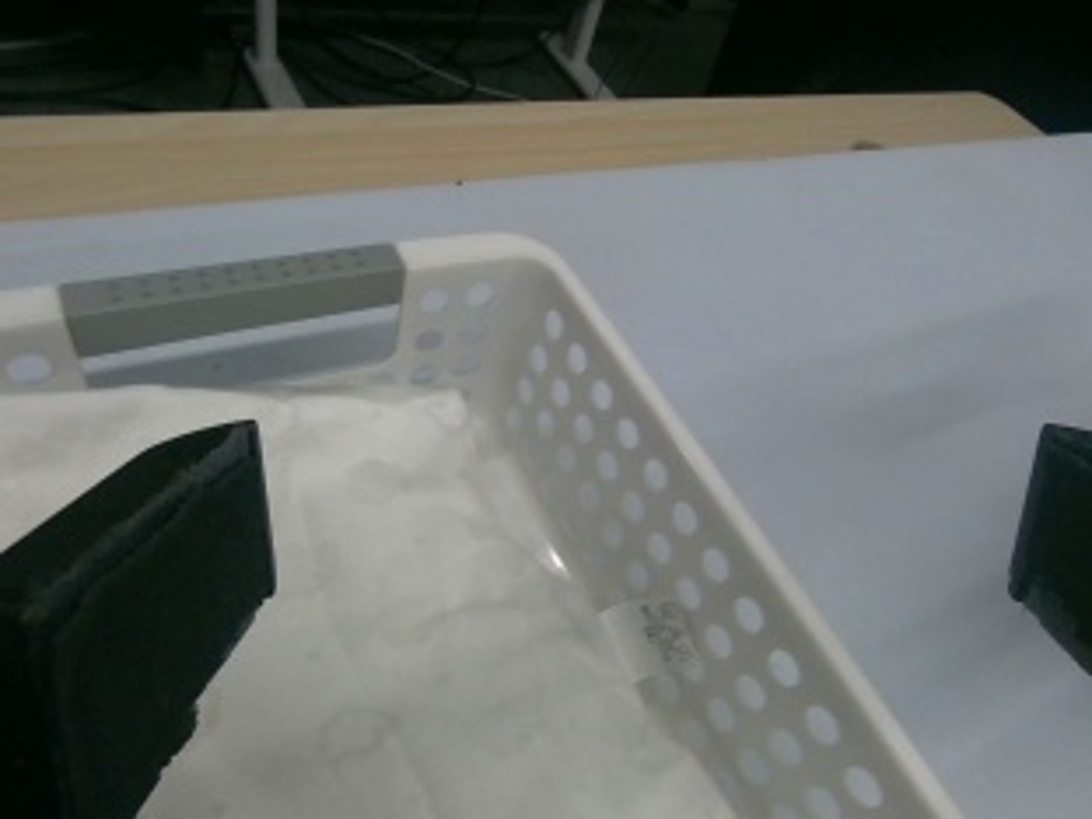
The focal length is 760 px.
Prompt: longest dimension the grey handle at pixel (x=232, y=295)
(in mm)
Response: Approx. 80 mm.

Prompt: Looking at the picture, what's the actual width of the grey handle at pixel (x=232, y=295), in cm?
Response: Approx. 1.7 cm.

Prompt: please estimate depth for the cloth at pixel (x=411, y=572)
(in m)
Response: Approx. 0.209 m.

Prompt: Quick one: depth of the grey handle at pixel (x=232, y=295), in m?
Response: Approx. 0.185 m.

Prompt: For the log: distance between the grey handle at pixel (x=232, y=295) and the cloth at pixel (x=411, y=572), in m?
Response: Approx. 0.086 m.

